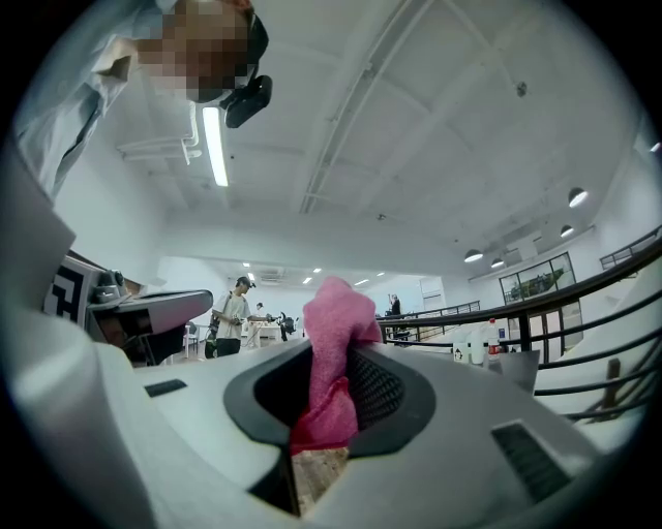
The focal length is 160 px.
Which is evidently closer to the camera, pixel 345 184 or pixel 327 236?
pixel 345 184

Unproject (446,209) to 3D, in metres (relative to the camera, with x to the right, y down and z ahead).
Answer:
(3.070, -1.411, 3.580)

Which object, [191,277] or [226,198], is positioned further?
[191,277]

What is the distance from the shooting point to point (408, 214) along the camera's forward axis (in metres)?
3.923

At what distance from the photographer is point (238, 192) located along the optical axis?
8.971ft

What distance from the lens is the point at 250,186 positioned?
263.9 centimetres

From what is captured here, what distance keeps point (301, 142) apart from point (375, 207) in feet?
7.653

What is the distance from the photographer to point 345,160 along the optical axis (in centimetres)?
243.9

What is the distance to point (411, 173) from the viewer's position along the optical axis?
2.670 m

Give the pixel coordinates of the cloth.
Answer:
(337, 350)

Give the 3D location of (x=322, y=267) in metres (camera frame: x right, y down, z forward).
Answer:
(-0.233, 0.128, 3.309)

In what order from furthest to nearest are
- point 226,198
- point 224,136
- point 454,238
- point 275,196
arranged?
point 454,238 → point 275,196 → point 226,198 → point 224,136

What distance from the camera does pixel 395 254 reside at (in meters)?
4.117

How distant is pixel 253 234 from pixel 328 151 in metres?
2.066

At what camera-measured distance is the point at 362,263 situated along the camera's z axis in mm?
3676

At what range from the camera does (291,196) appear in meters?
3.072

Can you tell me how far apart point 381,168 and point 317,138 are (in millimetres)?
1369

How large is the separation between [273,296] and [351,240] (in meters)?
3.817
